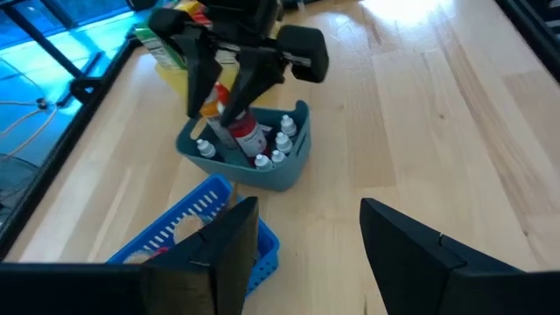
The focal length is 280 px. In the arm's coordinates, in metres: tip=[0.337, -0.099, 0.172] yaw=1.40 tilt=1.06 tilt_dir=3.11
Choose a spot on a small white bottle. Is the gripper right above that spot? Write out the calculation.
Small white bottle: pixel (283, 140)
Spot straight below the gripper: (345, 311)
Error right in the image ≈ -0.042 m
Error up in the image ≈ 0.168 m
Image right, in the arm's axes = (cos(yaw), sin(yaw)) = (cos(1.40), sin(1.40)) = (0.170, 0.985)
Image up, in the arm's axes = (-sin(yaw), cos(yaw)) = (-0.985, 0.170)
Move = error right × image right + error up × image up = -0.042 × (0.170, 0.985) + 0.168 × (-0.985, 0.170) = (-0.173, -0.013) m
New position = tip + move = (0.337, -0.099) + (-0.173, -0.013) = (0.164, -0.112) m
Distance to move = √((-0.173)² + (-0.013)²) = 0.173 m
Lined up (within 0.02 m)? 0.173 ≥ 0.02, so no
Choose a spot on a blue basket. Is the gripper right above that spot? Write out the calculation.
Blue basket: pixel (205, 199)
Spot straight below the gripper: (345, 311)
Error right in the image ≈ -0.128 m
Error up in the image ≈ 0.104 m
Image right, in the arm's axes = (cos(yaw), sin(yaw)) = (cos(1.40), sin(1.40)) = (0.170, 0.985)
Image up, in the arm's axes = (-sin(yaw), cos(yaw)) = (-0.985, 0.170)
Move = error right × image right + error up × image up = -0.128 × (0.170, 0.985) + 0.104 × (-0.985, 0.170) = (-0.124, -0.108) m
New position = tip + move = (0.337, -0.099) + (-0.124, -0.108) = (0.213, -0.207) m
Distance to move = √((-0.124)² + (-0.108)²) = 0.164 m
Lined up (within 0.02 m)? 0.164 ≥ 0.02, so no
